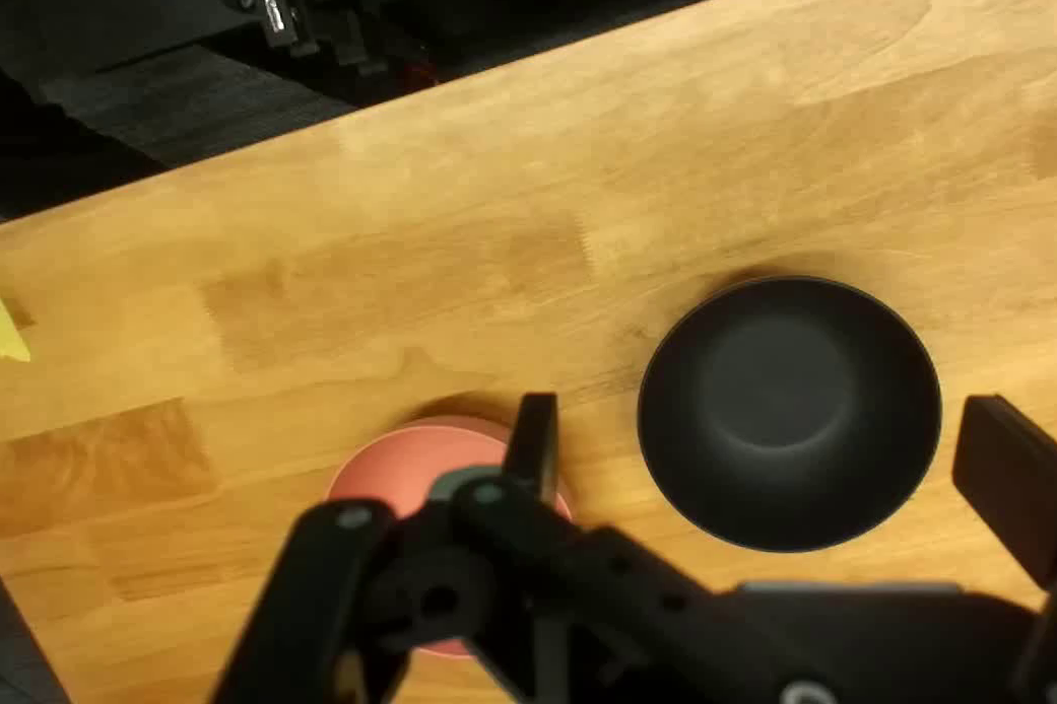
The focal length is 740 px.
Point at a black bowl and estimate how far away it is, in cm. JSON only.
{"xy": [789, 401], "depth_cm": 48.2}
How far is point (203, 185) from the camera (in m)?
0.492
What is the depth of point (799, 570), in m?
0.528
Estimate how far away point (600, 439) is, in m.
0.515
